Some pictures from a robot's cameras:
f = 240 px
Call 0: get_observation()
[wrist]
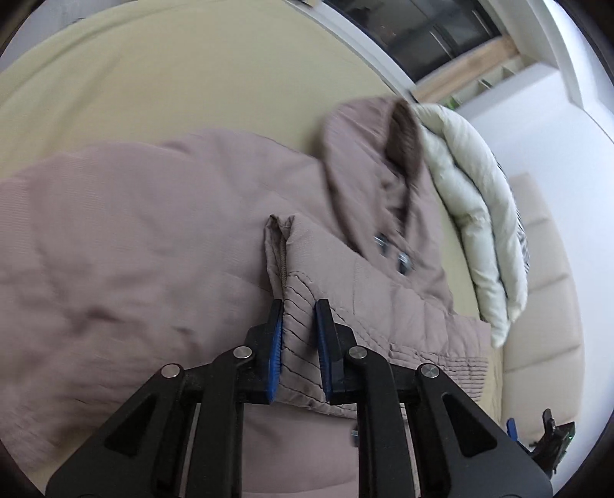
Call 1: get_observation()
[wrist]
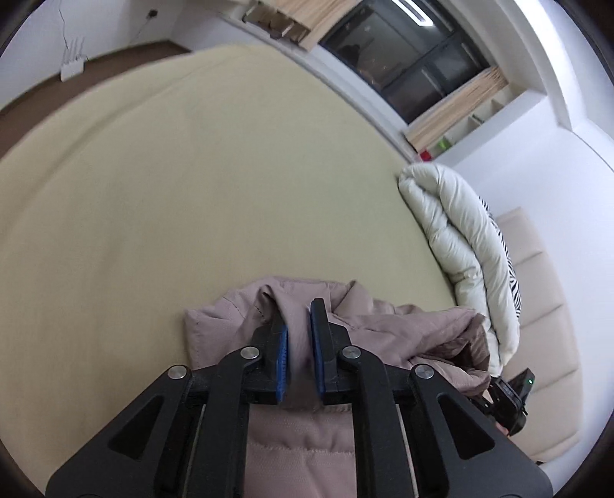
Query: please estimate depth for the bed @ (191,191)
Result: The estimated depth of the bed @ (191,191) from the camera is 0.27m.
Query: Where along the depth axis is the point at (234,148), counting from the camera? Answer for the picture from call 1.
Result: The z-distance from the camera to the point at (234,148) is 0.35m.
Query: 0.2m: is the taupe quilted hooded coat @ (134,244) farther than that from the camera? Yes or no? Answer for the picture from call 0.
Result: No.
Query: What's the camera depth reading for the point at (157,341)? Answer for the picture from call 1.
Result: The estimated depth of the point at (157,341) from the camera is 0.17m.
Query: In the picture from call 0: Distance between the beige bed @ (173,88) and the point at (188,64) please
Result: The distance from the beige bed @ (173,88) to the point at (188,64) is 0.06m.
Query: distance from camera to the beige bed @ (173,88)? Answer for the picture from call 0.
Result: The z-distance from the camera to the beige bed @ (173,88) is 0.17m.
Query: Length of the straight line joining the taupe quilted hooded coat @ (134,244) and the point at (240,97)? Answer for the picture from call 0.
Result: The 3D distance between the taupe quilted hooded coat @ (134,244) and the point at (240,97) comes to 0.21m.
